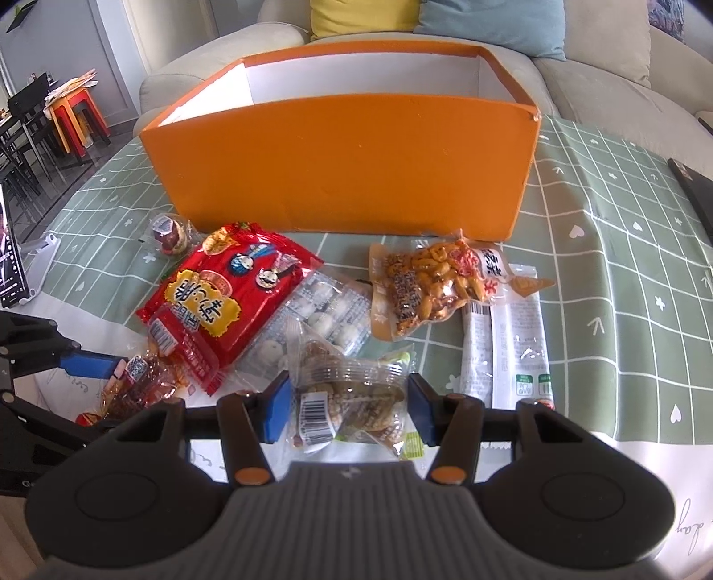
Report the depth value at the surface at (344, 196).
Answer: 0.238 m
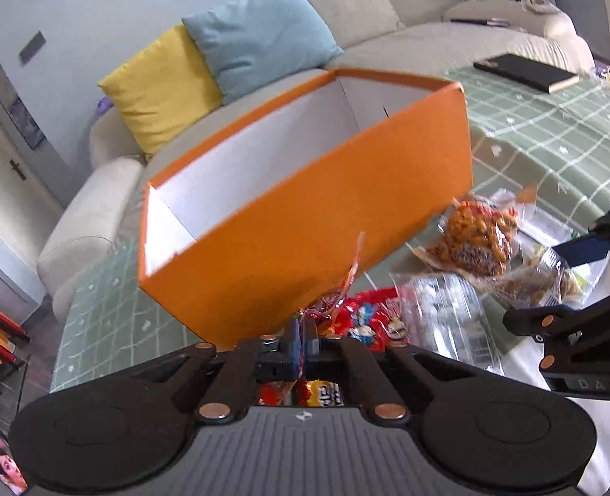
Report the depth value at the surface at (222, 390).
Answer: 0.068 m
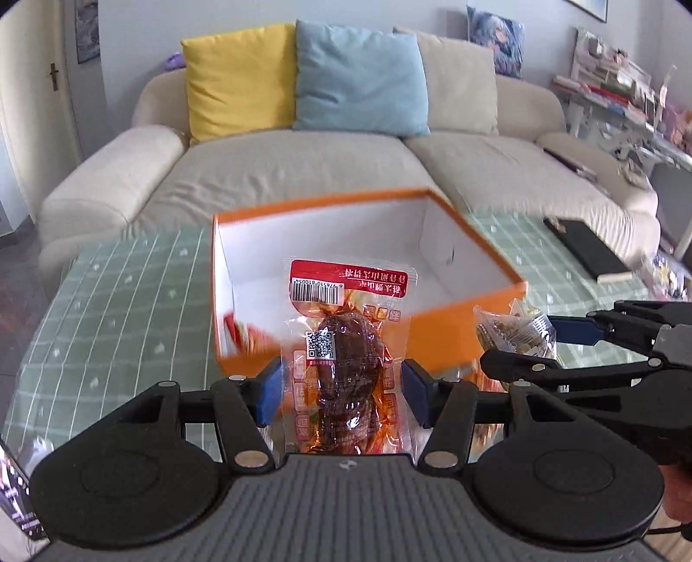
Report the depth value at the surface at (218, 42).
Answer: 0.769 m
